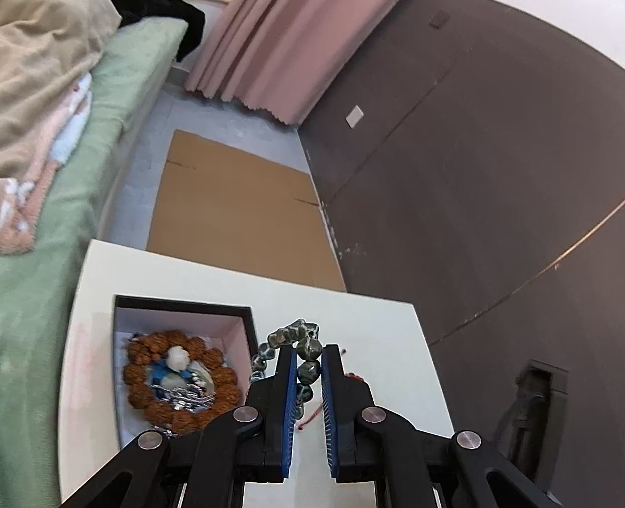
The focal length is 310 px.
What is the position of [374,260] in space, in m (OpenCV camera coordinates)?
(0.209, 0.021, 1.044)

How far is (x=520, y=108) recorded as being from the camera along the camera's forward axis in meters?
0.665

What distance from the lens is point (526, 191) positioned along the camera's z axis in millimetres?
637

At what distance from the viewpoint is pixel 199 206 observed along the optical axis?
3.164 feet

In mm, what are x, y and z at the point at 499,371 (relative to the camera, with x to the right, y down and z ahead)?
(446, 269, 600)

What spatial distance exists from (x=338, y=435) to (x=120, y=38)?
0.873 meters

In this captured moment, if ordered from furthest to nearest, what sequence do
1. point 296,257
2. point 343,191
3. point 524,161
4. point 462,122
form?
1. point 343,191
2. point 296,257
3. point 462,122
4. point 524,161

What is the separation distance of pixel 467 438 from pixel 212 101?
1.734 meters

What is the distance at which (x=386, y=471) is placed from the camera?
5.5cm

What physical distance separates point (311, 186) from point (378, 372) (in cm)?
119.0

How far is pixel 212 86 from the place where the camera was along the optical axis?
4.315ft

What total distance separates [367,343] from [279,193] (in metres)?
0.985

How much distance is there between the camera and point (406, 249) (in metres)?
0.936

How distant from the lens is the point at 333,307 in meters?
0.370

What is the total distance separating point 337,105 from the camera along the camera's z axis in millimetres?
1451

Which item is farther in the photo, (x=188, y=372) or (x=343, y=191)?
(x=343, y=191)

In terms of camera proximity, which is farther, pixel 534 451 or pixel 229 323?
pixel 229 323
